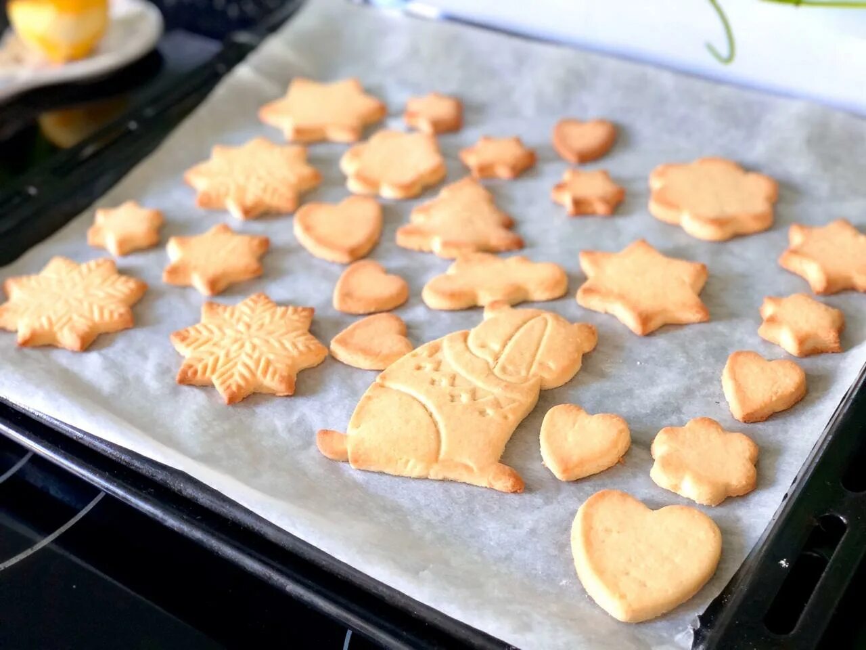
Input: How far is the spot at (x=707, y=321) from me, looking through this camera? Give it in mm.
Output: 675
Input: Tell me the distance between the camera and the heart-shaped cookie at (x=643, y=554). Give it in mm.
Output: 569
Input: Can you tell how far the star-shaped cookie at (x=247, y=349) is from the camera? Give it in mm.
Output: 670
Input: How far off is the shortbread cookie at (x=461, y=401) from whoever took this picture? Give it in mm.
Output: 630
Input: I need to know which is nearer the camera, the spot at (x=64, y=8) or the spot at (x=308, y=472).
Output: spot at (x=308, y=472)
